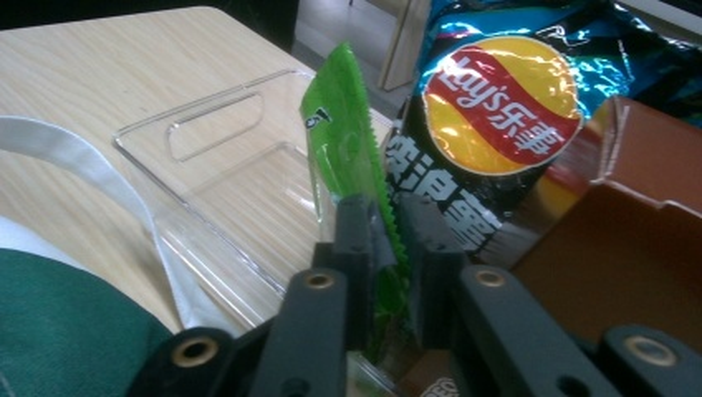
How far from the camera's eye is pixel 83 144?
0.651 feet

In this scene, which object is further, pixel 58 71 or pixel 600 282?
pixel 58 71

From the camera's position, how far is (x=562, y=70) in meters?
0.135

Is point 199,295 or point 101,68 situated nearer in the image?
point 199,295

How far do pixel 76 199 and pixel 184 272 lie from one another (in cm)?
10.4

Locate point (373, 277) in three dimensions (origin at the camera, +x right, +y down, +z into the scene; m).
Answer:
(0.005, 0.018, 0.084)

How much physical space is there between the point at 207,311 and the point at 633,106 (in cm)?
22.4

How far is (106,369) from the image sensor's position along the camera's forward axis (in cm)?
11.0

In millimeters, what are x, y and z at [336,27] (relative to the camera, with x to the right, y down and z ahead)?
(-77, -990, 2040)

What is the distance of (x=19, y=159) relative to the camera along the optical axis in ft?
0.874

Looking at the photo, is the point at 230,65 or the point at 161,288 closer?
the point at 161,288

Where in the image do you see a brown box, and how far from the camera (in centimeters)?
(621, 224), 6.2 centimeters

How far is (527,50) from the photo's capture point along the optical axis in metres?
0.141

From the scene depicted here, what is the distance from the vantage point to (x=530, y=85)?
0.455 ft

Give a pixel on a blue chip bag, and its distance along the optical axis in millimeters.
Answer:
(497, 106), 144 millimeters

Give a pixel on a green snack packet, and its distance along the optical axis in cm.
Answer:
(345, 162), 12.3 cm

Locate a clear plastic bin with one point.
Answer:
(211, 177)

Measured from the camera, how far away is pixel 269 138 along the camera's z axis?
334 mm

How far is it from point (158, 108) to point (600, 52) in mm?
345

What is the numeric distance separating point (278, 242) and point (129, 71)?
10.20 inches

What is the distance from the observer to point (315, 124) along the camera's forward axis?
0.484 feet
